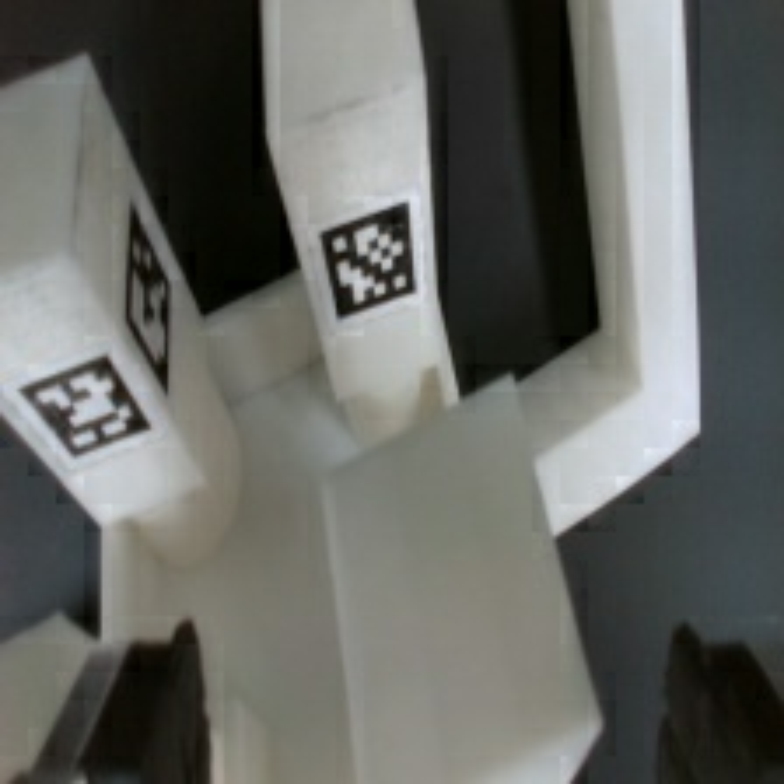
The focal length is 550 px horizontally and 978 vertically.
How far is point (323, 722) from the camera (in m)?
0.15
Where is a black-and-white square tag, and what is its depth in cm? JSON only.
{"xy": [372, 257], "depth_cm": 12.7}
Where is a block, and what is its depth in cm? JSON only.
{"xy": [348, 92], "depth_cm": 10.4}
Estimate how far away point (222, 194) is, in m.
0.17
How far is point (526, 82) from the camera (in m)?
0.18
